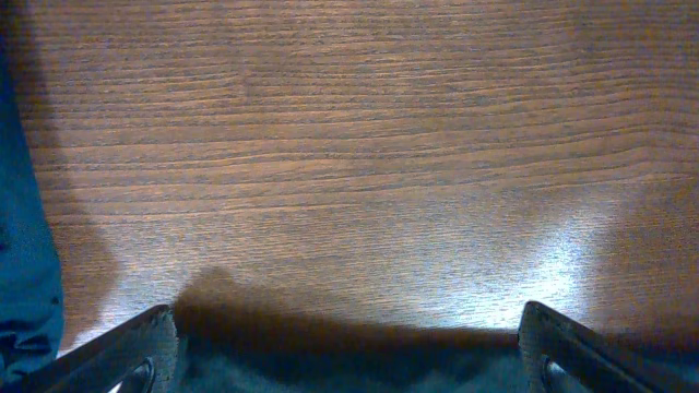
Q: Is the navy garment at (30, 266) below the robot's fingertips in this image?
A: nope
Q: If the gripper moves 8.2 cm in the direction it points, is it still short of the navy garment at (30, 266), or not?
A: nope
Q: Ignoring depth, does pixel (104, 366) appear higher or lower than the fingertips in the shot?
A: lower
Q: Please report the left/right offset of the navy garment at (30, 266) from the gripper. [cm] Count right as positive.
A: -13.3
